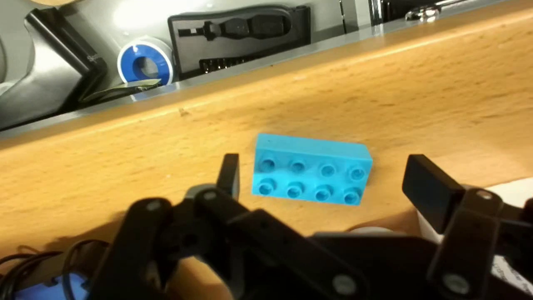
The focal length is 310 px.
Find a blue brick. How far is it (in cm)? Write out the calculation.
Position in the image: (311, 170)
Opposite edges: (254, 164), (368, 176)
Size in pixels = sqrt((368 - 254)^2 + (176 - 164)^2) = 115 px
Real size ≈ 6.5 cm
Distance = focal length * real size / size in pixels = 310 * 6.5 / 115 = 17.5 cm
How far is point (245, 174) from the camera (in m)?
0.201
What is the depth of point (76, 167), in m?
0.201
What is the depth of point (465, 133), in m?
0.179
